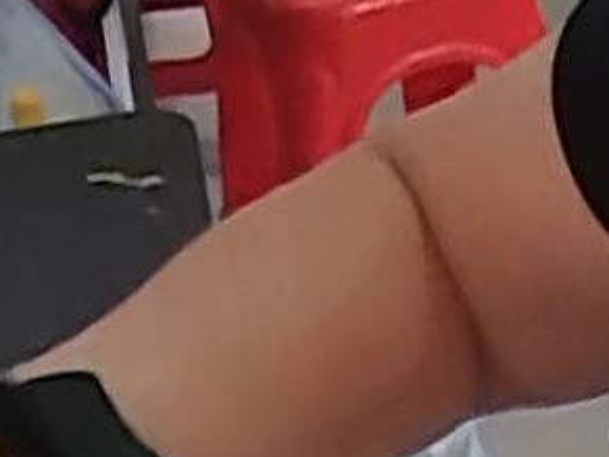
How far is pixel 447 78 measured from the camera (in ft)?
5.86

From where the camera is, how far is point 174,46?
267.8 centimetres

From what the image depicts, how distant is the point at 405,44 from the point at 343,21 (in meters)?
0.10

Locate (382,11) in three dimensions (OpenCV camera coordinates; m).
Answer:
(0.084, -0.235, 1.672)

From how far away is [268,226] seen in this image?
383mm

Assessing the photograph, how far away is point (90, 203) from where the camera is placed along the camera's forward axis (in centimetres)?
72.8

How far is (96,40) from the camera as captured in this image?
4.133 feet

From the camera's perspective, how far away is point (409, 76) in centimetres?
173.8

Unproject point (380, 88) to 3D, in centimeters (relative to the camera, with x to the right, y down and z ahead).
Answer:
(8.5, -15.6, 173.0)

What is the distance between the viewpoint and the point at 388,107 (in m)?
1.79

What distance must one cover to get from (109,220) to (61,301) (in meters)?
0.04

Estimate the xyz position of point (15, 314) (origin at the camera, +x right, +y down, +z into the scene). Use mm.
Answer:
(-131, 39, 696)

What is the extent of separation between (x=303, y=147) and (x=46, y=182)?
3.280 ft

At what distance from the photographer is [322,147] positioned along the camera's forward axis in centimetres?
172.9

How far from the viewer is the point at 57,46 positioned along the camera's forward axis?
1039 millimetres
